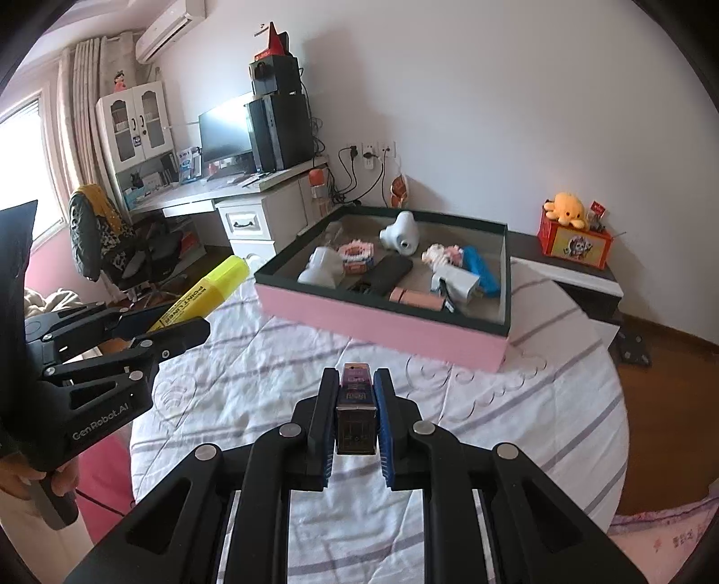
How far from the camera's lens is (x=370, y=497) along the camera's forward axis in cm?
16.3

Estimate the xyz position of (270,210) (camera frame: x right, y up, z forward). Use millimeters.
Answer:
(-335, 393, 1031)

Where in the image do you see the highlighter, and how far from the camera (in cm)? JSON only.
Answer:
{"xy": [207, 289], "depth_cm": 15.9}

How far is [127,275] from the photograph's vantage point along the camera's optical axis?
129.4cm

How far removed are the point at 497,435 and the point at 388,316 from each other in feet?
0.47

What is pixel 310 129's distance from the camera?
1.16m

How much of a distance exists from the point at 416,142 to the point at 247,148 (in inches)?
35.34

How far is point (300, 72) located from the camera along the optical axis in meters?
1.00

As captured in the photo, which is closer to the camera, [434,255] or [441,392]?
[441,392]

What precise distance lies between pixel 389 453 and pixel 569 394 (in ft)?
0.76

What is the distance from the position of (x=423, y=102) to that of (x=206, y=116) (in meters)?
1.26

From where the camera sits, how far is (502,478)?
2.00 inches

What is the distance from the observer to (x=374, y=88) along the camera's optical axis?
977 mm

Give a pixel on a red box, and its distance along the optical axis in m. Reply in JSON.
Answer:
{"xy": [572, 232], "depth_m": 0.822}

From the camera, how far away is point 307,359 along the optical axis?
0.895 ft

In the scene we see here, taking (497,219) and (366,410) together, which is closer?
(366,410)

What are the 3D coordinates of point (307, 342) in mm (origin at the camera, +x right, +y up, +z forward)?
(-49, -36, 292)

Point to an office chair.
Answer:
(104, 237)

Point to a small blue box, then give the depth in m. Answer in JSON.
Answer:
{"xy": [355, 415], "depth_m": 0.088}

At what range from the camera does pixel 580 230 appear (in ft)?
2.61

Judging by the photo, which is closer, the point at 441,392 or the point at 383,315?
the point at 441,392
